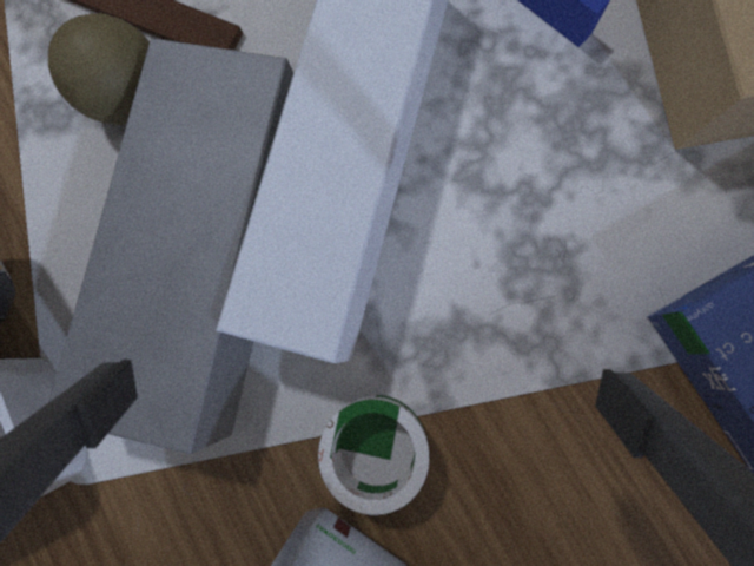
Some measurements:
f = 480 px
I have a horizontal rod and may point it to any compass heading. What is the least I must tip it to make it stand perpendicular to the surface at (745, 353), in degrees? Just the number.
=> 90
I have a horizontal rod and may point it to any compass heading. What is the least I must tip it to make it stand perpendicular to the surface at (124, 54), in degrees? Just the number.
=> 41
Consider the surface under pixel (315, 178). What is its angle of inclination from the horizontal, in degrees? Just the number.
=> 0
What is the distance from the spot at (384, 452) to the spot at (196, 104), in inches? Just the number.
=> 6
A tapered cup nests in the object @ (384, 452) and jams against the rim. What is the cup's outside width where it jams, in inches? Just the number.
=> 1
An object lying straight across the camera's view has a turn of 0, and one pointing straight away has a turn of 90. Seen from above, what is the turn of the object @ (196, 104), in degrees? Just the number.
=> 78
